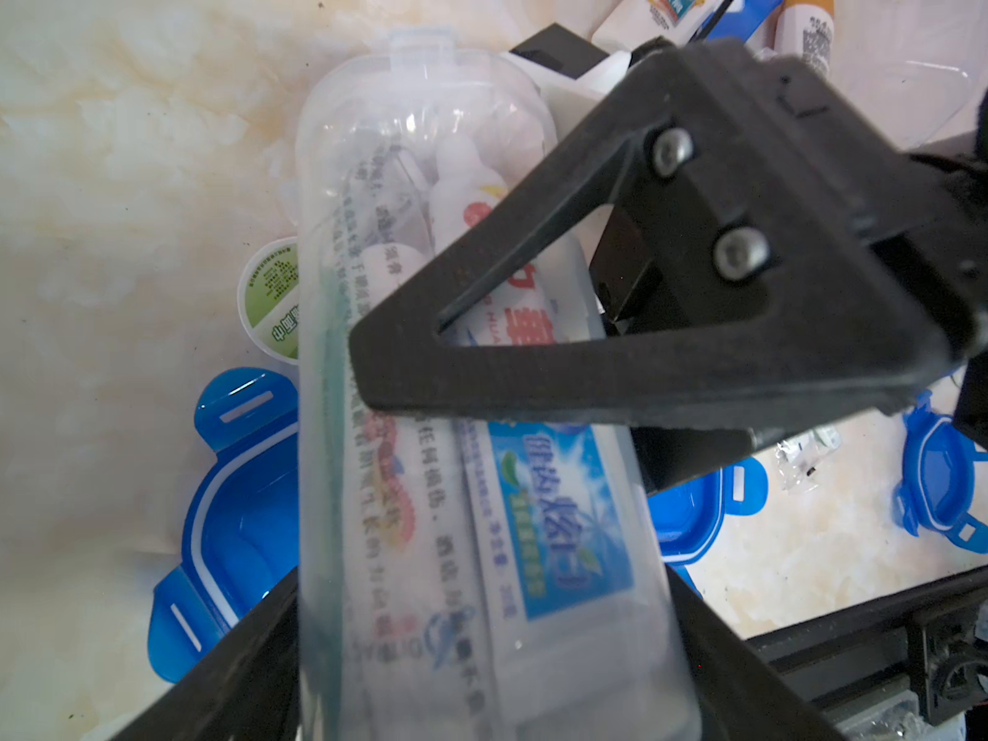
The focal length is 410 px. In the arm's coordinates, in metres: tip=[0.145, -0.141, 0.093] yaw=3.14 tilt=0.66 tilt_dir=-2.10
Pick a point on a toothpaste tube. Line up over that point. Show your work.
Toothpaste tube: at (556, 514)
Going straight down, the gripper lands at: (475, 590)
Offset right in the image: about 0.001 m
Offset up in the image: about 0.024 m
Image right, in the arm's axes = (cos(yaw), sin(yaw)) = (cos(3.14), sin(3.14)) = (-1.000, 0.002)
Image up, in the arm's axes = (-sin(yaw), cos(yaw)) = (-0.002, -1.000)
Move = offset right * image right + offset up * image up = 0.001 * (-1.000, 0.002) + 0.024 * (-0.002, -1.000) = (-0.001, -0.024) m
Target = tip + move = (0.145, -0.141) + (-0.001, -0.024) = (0.144, -0.165) m
Length of the move = sqrt((-0.001)^2 + (-0.024)^2) = 0.024 m
Already lined up (within 0.02 m)? 0.024 >= 0.02, so no
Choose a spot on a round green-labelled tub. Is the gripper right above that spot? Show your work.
Round green-labelled tub: at (272, 302)
Going straight down, the gripper lands at: (475, 590)
Offset right in the image: about -0.051 m
Offset up in the image: about 0.076 m
Image right, in the arm's axes = (cos(yaw), sin(yaw)) = (cos(3.14), sin(3.14)) = (-1.000, 0.002)
Image up, in the arm's axes = (-sin(yaw), cos(yaw)) = (-0.002, -1.000)
Move = offset right * image right + offset up * image up = -0.051 * (-1.000, 0.002) + 0.076 * (-0.002, -1.000) = (0.051, -0.076) m
Target = tip + move = (0.145, -0.141) + (0.051, -0.076) = (0.196, -0.217) m
Length of the move = sqrt(0.051^2 + (-0.076)^2) = 0.092 m
Lined up (within 0.02 m)? 0.092 >= 0.02, so no
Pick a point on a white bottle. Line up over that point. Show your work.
White bottle: at (454, 187)
Going straight down, the gripper lands at: (475, 590)
Offset right in the image: about -0.008 m
Offset up in the image: about 0.084 m
Image right, in the arm's axes = (cos(yaw), sin(yaw)) = (cos(3.14), sin(3.14)) = (-1.000, 0.002)
Image up, in the arm's axes = (-sin(yaw), cos(yaw)) = (-0.002, -1.000)
Move = offset right * image right + offset up * image up = -0.008 * (-1.000, 0.002) + 0.084 * (-0.002, -1.000) = (0.008, -0.084) m
Target = tip + move = (0.145, -0.141) + (0.008, -0.084) = (0.153, -0.225) m
Length of the move = sqrt(0.008^2 + (-0.084)^2) = 0.084 m
Already lined up (within 0.02 m)? 0.084 >= 0.02, so no
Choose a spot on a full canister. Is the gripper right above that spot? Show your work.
Full canister: at (365, 128)
Going straight down, the gripper lands at: (475, 590)
Offset right in the image: about -0.026 m
Offset up in the image: about 0.101 m
Image right, in the arm's axes = (cos(yaw), sin(yaw)) = (cos(3.14), sin(3.14)) = (-1.000, 0.002)
Image up, in the arm's axes = (-sin(yaw), cos(yaw)) = (-0.002, -1.000)
Move = offset right * image right + offset up * image up = -0.026 * (-1.000, 0.002) + 0.101 * (-0.002, -1.000) = (0.026, -0.101) m
Target = tip + move = (0.145, -0.141) + (0.026, -0.101) = (0.171, -0.242) m
Length of the move = sqrt(0.026^2 + (-0.101)^2) = 0.104 m
Lined up (within 0.02 m)? 0.104 >= 0.02, so no
